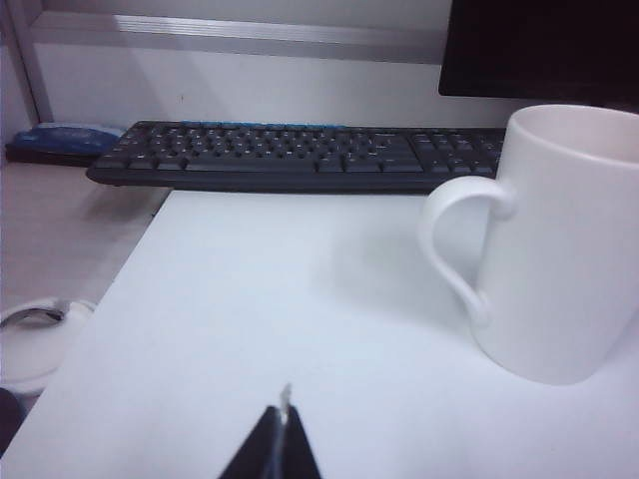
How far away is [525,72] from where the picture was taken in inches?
15.56

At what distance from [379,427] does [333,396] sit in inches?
1.04

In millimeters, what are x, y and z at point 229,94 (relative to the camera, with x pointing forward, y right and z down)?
(574, -125, -185)

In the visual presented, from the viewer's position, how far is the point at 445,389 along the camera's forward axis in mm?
228

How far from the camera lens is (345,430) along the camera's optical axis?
206 mm

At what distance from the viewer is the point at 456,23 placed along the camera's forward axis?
378 millimetres

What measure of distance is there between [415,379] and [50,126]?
532 mm

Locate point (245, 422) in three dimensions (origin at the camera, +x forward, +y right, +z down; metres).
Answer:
(0.207, -0.038, 0.083)

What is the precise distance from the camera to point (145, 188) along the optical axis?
429mm

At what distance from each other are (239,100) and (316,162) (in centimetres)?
22.6

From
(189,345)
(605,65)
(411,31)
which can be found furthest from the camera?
(411,31)

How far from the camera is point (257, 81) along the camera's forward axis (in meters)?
0.567

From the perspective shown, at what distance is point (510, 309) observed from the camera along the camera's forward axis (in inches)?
8.85

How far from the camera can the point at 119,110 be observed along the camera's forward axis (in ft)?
1.907

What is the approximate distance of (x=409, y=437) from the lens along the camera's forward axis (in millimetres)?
204

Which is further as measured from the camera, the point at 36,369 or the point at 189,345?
the point at 36,369

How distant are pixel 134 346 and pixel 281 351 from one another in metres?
0.078

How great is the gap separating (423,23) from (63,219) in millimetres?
453

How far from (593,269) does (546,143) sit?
5.8 centimetres

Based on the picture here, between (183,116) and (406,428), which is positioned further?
(183,116)

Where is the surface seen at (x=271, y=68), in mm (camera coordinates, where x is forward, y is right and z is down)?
(560, -70, -212)

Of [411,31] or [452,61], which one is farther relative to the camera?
[411,31]

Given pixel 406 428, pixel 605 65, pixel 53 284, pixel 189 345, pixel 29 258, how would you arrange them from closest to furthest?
1. pixel 406 428
2. pixel 189 345
3. pixel 53 284
4. pixel 29 258
5. pixel 605 65
